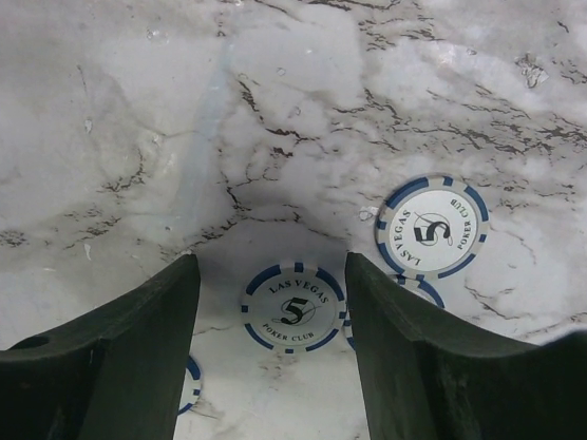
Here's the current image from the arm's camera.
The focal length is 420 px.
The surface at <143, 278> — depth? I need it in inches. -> 6.1 inches.
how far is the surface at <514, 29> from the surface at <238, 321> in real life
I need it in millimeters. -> 139 millimeters.
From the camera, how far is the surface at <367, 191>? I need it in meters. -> 0.145 meters.
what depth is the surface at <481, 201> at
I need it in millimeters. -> 145 millimeters.
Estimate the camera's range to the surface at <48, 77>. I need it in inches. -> 5.0 inches.
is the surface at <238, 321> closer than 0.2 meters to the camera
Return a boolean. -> True
